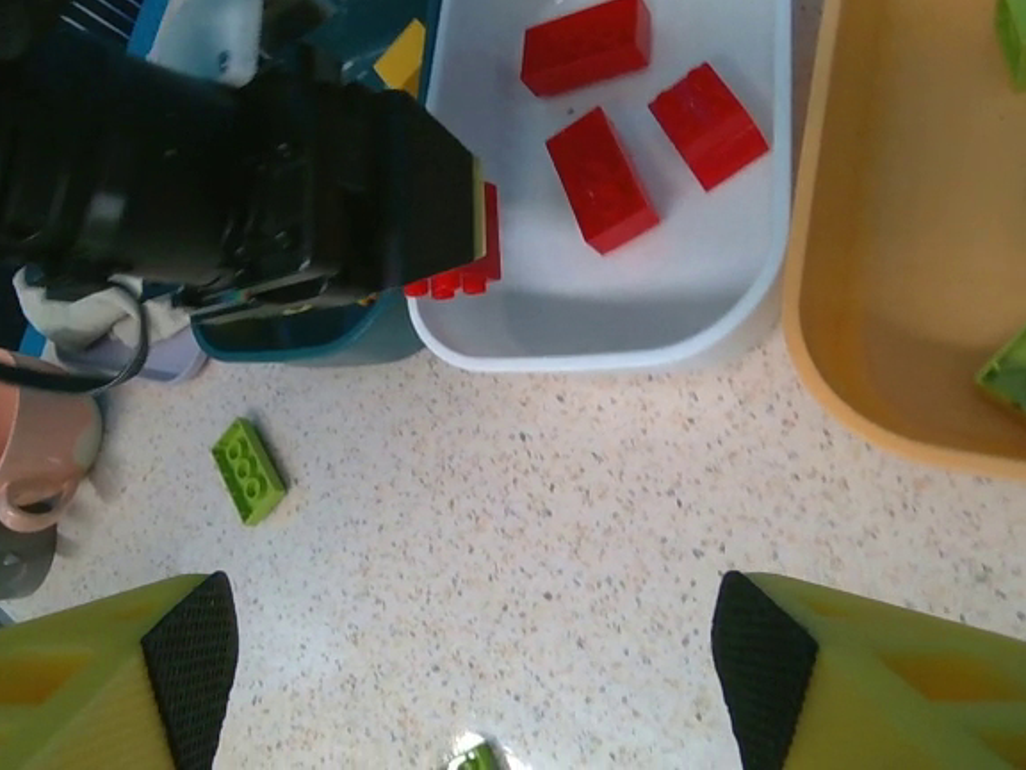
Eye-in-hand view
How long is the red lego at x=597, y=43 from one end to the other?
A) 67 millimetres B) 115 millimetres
A
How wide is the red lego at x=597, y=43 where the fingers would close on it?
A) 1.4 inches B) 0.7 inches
A
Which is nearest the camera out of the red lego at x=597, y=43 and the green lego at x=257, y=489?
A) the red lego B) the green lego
A
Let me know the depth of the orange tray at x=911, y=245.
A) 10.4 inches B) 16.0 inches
A
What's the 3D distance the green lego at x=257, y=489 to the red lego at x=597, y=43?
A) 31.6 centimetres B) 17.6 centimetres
A
